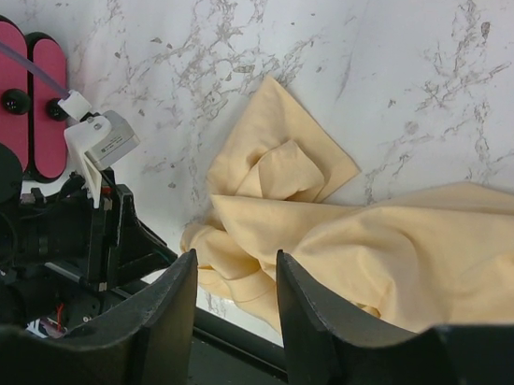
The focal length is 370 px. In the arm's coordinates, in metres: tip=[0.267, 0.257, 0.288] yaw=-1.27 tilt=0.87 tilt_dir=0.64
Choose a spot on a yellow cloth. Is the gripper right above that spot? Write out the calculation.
Yellow cloth: pixel (446, 254)
Spot straight below the gripper: (325, 216)
Offset right in the image ≈ 0.110 m
Offset up in the image ≈ -0.032 m
Image right, in the arm's axes = (cos(yaw), sin(yaw)) = (cos(-1.27), sin(-1.27)) = (0.296, -0.955)
Image up, in the arm's axes = (-sin(yaw), cos(yaw)) = (0.955, 0.296)
Move = offset right * image right + offset up * image up = 0.110 * (0.296, -0.955) + (-0.032) * (0.955, 0.296) = (0.002, -0.115) m
Goal = tip + move = (0.267, 0.257) + (0.002, -0.115) = (0.269, 0.142) m
Distance to move = sqrt(0.002^2 + (-0.115)^2) = 0.115 m
Lined up (within 0.02 m)? 0.115 >= 0.02, so no
